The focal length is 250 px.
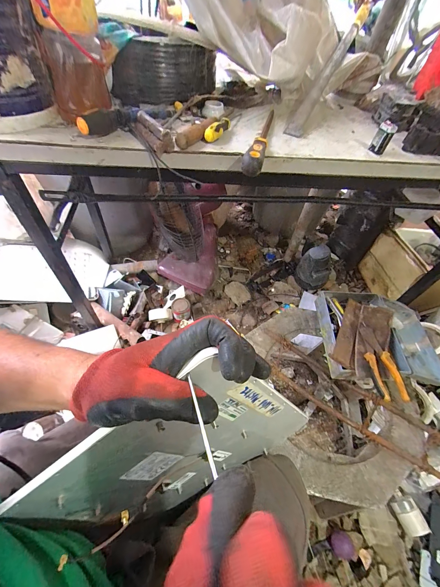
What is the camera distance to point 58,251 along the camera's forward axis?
570 mm

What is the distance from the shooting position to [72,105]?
14.68 inches

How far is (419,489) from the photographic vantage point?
690 millimetres

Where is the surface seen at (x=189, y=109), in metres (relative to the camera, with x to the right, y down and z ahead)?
(-0.060, -0.357, 0.477)

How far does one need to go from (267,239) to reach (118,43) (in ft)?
3.325

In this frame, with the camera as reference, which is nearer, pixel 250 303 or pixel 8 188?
pixel 8 188

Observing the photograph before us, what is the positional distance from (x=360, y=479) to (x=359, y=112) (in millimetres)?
810

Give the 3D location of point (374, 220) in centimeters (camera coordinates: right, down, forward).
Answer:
(67.8, -32.0, 108.0)

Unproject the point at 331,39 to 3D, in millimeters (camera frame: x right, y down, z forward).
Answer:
(274, -621, 602)

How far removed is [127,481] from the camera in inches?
10.60

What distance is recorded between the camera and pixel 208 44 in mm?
454

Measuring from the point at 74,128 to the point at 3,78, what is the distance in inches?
3.52

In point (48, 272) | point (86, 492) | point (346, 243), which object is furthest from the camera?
point (346, 243)

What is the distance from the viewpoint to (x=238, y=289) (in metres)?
1.103

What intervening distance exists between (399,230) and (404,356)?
801 mm

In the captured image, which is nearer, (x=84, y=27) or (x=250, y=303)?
(x=84, y=27)

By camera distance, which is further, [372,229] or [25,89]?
[372,229]

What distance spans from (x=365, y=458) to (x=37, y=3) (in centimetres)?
84.1

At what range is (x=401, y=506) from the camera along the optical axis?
0.667 meters

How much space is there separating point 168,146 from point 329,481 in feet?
2.086

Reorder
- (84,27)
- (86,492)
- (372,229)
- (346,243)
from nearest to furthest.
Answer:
(86,492)
(84,27)
(372,229)
(346,243)

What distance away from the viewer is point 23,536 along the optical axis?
22.0 centimetres

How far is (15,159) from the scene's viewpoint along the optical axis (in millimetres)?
368
